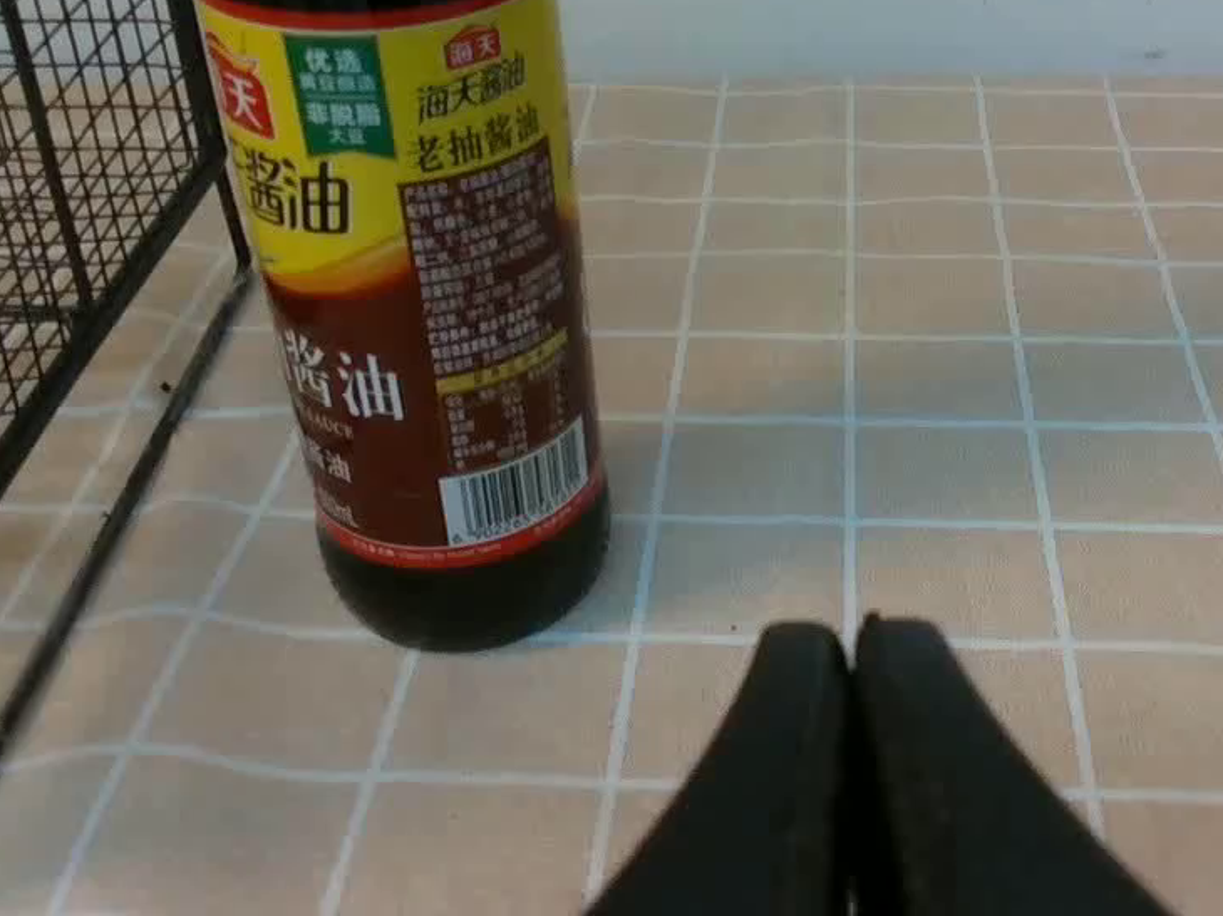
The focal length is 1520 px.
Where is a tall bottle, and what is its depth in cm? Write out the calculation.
Position in the image: (399, 215)
Edges: (234, 193), (572, 158)
Apparent size = sqrt((572 - 234)^2 + (193 - 158)^2) = 340 px
True size ≈ 5.7 cm
Depth = focal length * true size / apparent size = 1520 * 5.7 / 340 = 25.5 cm
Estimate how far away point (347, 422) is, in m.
0.279
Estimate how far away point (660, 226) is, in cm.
49.3
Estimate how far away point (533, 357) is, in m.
0.283
